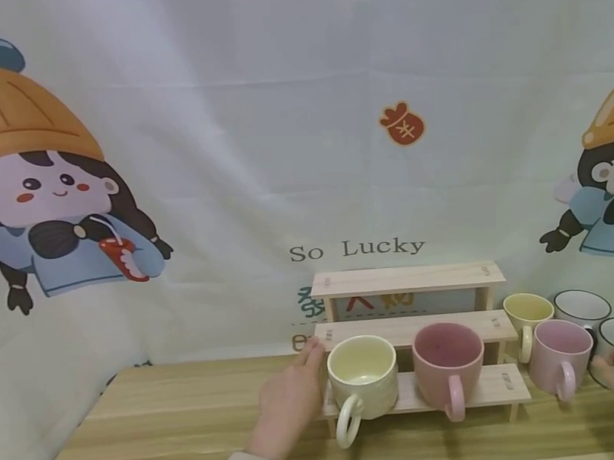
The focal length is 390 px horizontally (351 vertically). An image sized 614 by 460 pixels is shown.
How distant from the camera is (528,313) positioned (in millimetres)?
575

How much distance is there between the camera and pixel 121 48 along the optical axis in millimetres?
491

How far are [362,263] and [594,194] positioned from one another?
14.41 inches

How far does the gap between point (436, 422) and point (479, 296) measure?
0.24m

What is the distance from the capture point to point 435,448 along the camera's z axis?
0.49 metres

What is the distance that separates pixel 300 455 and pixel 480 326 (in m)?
0.32

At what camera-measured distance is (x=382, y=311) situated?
67.2 cm

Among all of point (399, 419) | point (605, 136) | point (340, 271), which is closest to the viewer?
point (605, 136)

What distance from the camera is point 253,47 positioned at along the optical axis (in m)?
0.48

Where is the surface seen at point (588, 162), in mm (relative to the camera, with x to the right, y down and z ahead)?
(384, -105, 481)

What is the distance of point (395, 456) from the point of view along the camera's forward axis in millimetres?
502

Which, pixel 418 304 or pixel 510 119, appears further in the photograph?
pixel 418 304

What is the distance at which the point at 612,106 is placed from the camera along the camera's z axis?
0.44m

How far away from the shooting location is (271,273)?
25.56 inches

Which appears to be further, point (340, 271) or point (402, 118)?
point (340, 271)

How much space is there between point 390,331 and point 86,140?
514 mm

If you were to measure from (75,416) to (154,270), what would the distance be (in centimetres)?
26.7

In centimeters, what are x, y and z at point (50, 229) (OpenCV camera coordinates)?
(-35.9, 0.1, 64.8)

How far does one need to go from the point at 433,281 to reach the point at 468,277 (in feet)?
0.18

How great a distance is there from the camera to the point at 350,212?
589 mm

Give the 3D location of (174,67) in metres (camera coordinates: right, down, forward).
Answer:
(-0.146, -0.205, 0.491)

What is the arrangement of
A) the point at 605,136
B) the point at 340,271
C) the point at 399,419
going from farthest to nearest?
the point at 340,271, the point at 399,419, the point at 605,136

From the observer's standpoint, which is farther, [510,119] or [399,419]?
[399,419]
